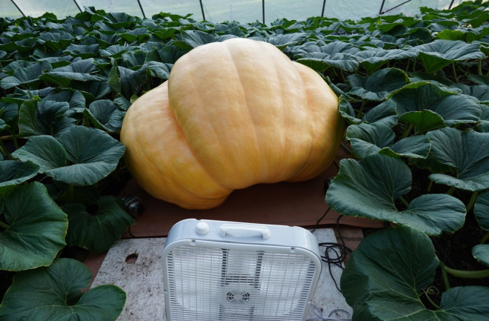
[INFO] direct distance the fan handle at (244, 230)–the large pumpkin leaf at (384, 195): 0.71 meters
[INFO] spatial distance the spot at pixel (132, 266) to the spot at pixel (425, 273): 1.31 meters
[INFO] the large pumpkin leaf at (384, 195) camera depth: 2.01 meters
